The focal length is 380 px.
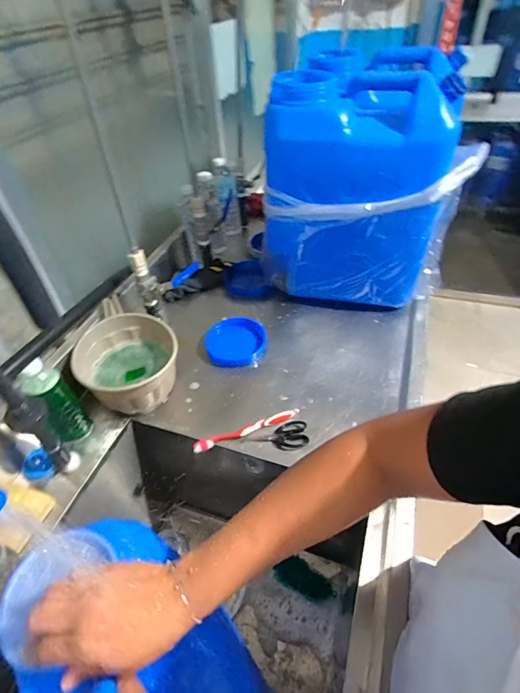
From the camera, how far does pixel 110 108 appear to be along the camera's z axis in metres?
1.176

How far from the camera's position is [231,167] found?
3.337 ft

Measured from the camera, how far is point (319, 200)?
70.9cm

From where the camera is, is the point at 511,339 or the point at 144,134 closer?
the point at 144,134

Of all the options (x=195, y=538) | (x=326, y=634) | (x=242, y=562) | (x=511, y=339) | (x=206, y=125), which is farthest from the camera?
(x=511, y=339)

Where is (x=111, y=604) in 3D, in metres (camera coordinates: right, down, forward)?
(-0.122, 0.212, 0.313)

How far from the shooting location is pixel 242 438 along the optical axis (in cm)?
62.9

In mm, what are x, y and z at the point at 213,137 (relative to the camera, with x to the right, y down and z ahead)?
(-133, -600, 1094)

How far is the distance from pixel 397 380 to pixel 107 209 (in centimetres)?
82.1

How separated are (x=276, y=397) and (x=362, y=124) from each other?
1.608 feet

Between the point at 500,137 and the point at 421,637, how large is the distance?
229.4cm

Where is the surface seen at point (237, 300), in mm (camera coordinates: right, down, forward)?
(-54, -108, 893)

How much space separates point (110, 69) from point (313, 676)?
1531 millimetres

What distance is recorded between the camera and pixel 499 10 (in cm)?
159.2

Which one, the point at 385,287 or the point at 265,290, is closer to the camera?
the point at 385,287

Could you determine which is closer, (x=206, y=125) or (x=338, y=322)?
(x=338, y=322)

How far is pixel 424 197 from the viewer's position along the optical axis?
636 millimetres

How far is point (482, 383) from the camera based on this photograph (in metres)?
1.736

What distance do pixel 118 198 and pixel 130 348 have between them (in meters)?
0.519

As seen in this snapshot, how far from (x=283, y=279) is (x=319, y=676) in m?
0.757

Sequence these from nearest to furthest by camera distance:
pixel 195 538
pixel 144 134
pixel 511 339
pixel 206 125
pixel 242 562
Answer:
pixel 242 562
pixel 195 538
pixel 206 125
pixel 144 134
pixel 511 339

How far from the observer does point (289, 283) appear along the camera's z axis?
834mm

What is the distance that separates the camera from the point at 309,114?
60.0cm
